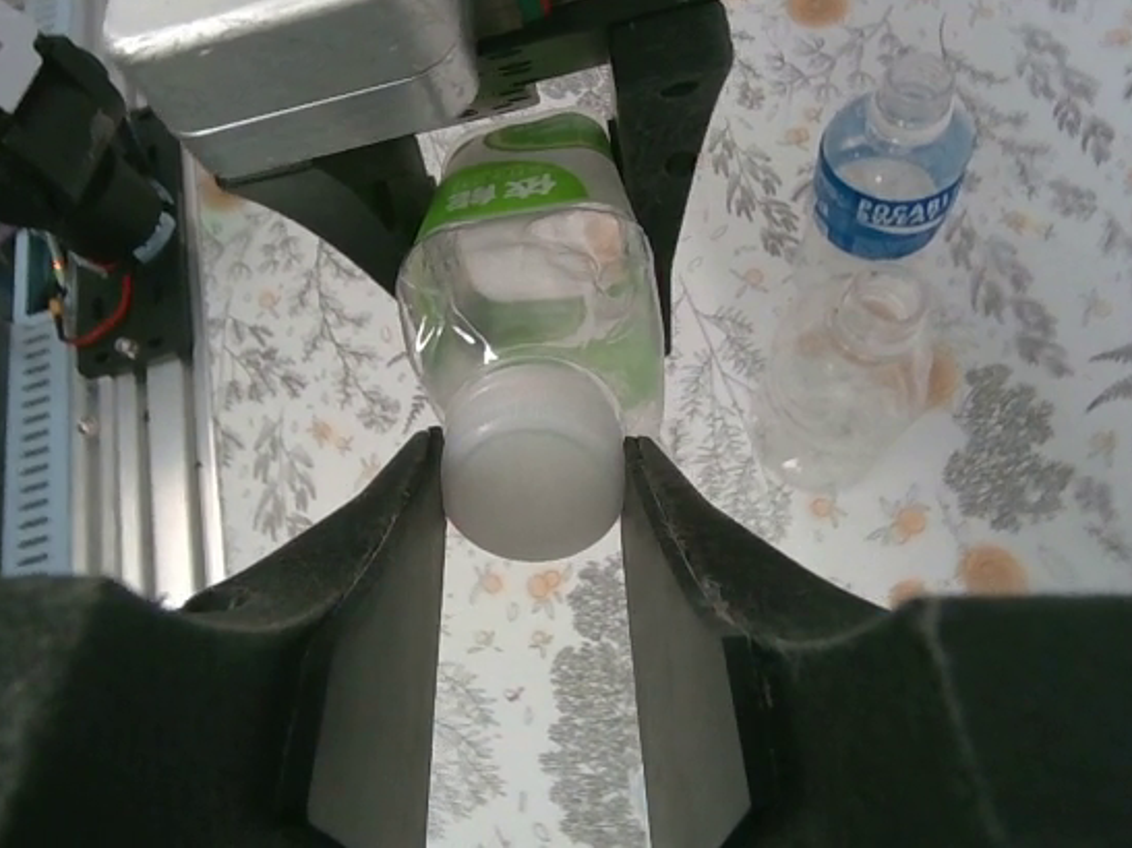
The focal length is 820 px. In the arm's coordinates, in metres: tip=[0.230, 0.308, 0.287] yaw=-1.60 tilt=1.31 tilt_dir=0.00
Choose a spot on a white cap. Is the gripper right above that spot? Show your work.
White cap: at (534, 458)
Spot straight below the gripper: (538, 452)
Error right in the picture: about 0.000 m
Error up in the picture: about -0.004 m
Picture right, in the arm's axes = (cos(yaw), sin(yaw)) = (cos(-1.60), sin(-1.60)) = (-0.029, -1.000)
Picture up, in the arm's axes = (-sin(yaw), cos(yaw)) = (1.000, -0.029)
Move = error right * picture right + error up * picture up = 0.000 * (-0.029, -1.000) + (-0.004) * (1.000, -0.029) = (-0.004, 0.000) m
Target = tip + move = (0.230, 0.308) + (-0.004, 0.000) = (0.226, 0.308) m
Distance to move = sqrt((-0.004)^2 + 0.000^2) = 0.004 m
Lined up (within 0.02 m)? 0.004 < 0.02, so yes
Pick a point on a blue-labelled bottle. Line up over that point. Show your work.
Blue-labelled bottle: at (886, 185)
Spot straight below the gripper: (538, 452)
Error right in the picture: about 0.123 m
Error up in the picture: about 0.158 m
Picture right, in the arm's axes = (cos(yaw), sin(yaw)) = (cos(-1.60), sin(-1.60)) = (-0.029, -1.000)
Picture up, in the arm's axes = (-sin(yaw), cos(yaw)) = (1.000, -0.029)
Move = error right * picture right + error up * picture up = 0.123 * (-0.029, -1.000) + 0.158 * (1.000, -0.029) = (0.154, -0.128) m
Target = tip + move = (0.230, 0.308) + (0.154, -0.128) = (0.384, 0.180) m
Distance to move = sqrt(0.154^2 + (-0.128)^2) = 0.200 m
Lined up before moving (within 0.02 m)? 0.200 >= 0.02, so no
